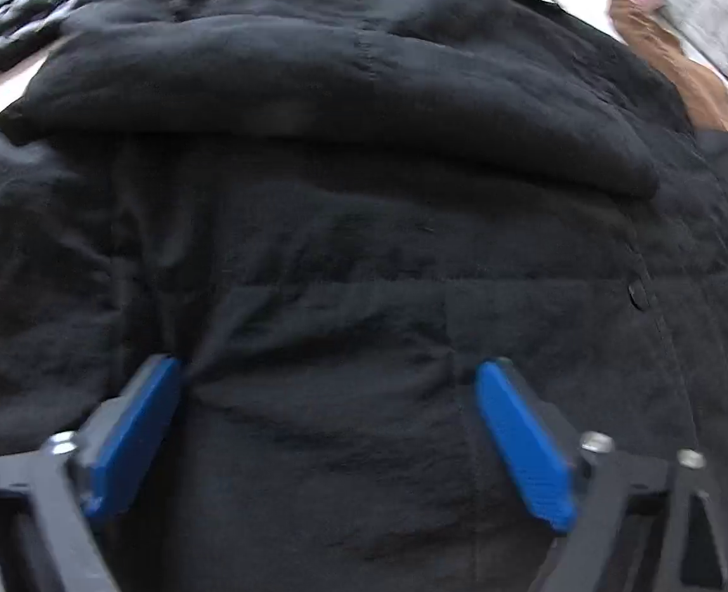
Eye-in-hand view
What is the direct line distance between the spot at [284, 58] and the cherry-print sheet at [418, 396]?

not found

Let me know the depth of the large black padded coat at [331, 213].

0.136 m

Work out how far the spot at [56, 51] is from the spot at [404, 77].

0.139 m

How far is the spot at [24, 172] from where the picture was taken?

0.093 m

